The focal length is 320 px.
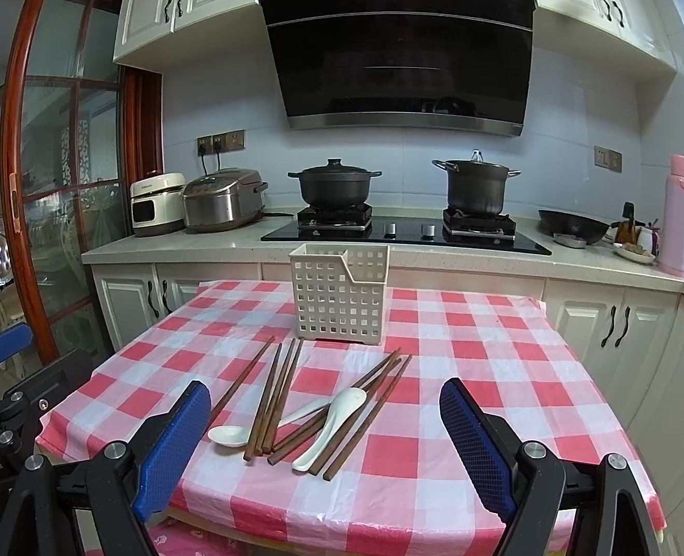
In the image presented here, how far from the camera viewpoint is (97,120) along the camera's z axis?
40.75 inches

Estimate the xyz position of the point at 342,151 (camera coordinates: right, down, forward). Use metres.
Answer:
(0.004, -0.515, 1.234)

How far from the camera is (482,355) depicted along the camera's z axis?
462mm

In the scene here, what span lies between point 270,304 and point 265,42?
1208 mm

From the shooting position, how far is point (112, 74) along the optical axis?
1.024 metres

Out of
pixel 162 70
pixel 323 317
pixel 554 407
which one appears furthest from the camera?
pixel 162 70

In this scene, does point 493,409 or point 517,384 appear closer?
point 493,409

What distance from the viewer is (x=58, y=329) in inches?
36.71

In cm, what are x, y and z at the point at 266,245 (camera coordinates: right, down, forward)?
(-19.0, -8.4, 79.6)

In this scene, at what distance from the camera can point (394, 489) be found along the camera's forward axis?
0.805 feet

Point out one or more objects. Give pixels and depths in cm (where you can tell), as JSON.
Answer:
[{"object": "red-and-white checked table", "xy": [449, 453]}, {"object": "cream perforated utensil basket", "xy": [338, 295], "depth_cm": 48.5}, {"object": "pan", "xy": [572, 225], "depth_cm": 92.1}]

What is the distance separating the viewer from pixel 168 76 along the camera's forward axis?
3.999ft

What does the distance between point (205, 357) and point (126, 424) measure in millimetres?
181

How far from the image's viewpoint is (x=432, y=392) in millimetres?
382

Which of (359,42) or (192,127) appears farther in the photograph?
(192,127)

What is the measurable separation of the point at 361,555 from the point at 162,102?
183.3cm

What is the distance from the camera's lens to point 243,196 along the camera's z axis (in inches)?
42.13

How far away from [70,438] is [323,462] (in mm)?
345
